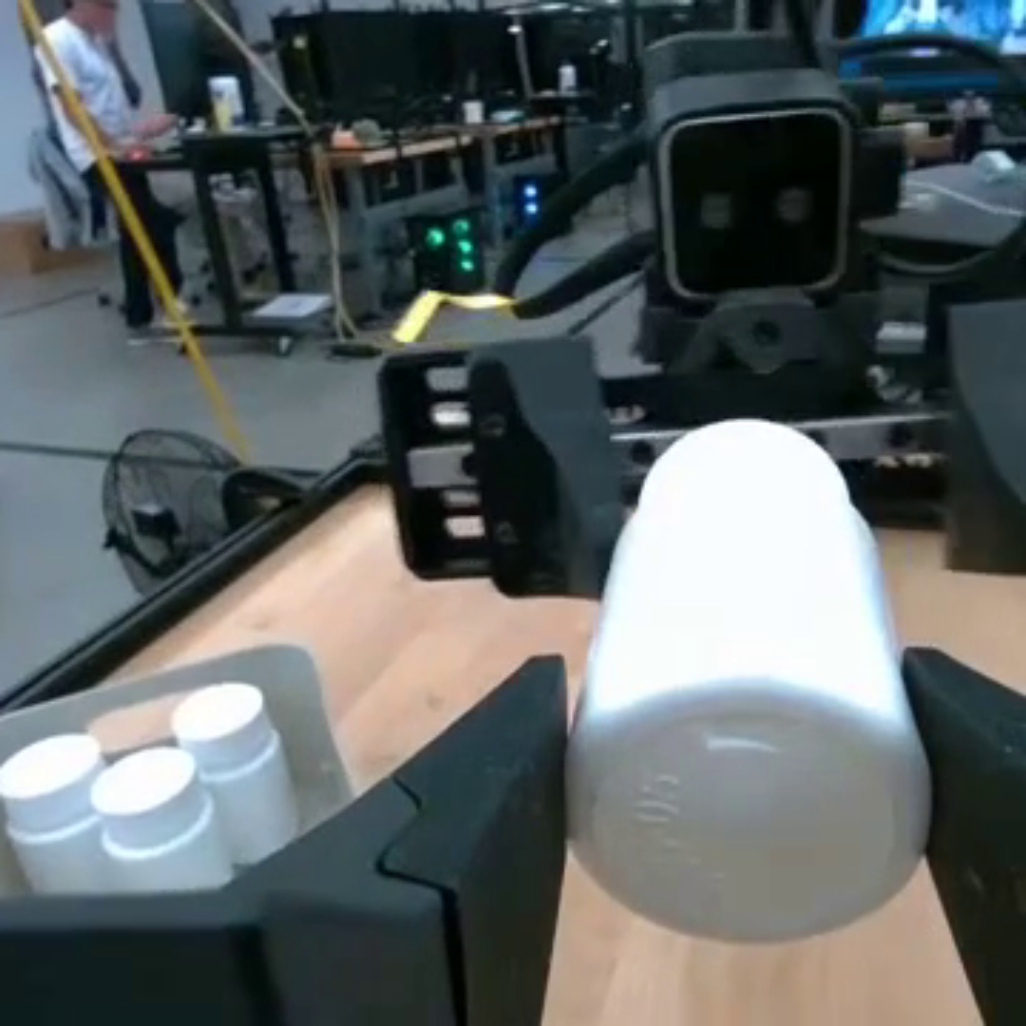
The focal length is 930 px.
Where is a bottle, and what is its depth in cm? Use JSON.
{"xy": [750, 770], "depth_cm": 9.2}
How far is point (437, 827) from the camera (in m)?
0.067
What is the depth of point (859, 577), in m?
0.114
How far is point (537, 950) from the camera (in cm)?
8.4
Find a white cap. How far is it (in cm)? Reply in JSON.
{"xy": [47, 773], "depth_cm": 35.5}
